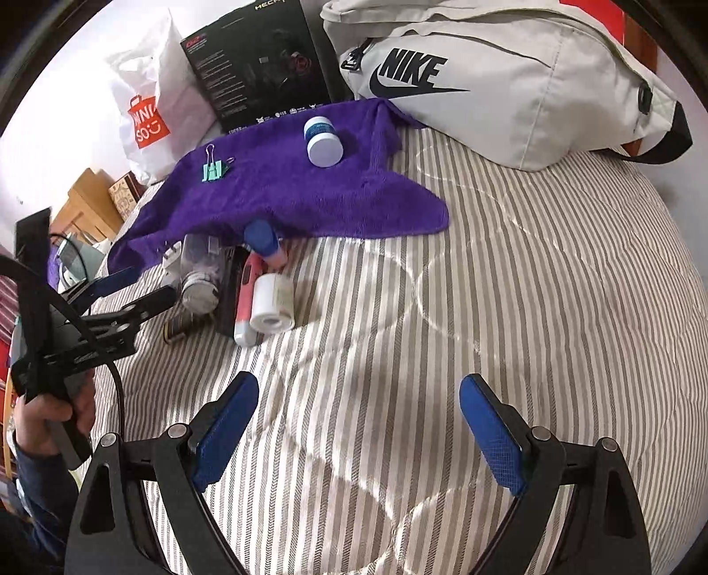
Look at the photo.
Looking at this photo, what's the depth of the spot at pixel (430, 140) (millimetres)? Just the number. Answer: 262
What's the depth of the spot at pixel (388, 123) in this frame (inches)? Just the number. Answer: 9.4
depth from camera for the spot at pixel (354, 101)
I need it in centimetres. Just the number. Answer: 27.9
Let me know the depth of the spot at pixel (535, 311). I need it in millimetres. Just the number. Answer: 150
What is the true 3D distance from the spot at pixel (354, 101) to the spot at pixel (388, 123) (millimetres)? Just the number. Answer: 87
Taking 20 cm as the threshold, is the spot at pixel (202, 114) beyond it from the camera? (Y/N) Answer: Y.
